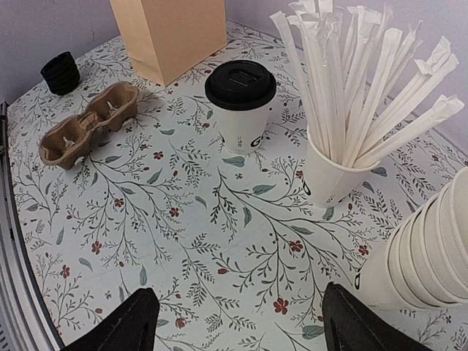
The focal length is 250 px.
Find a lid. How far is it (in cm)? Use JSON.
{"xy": [241, 84], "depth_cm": 27.7}
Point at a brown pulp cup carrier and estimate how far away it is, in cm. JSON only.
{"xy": [122, 93], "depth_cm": 42.8}
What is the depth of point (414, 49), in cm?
17.3
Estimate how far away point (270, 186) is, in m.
0.339
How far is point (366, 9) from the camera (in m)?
0.163
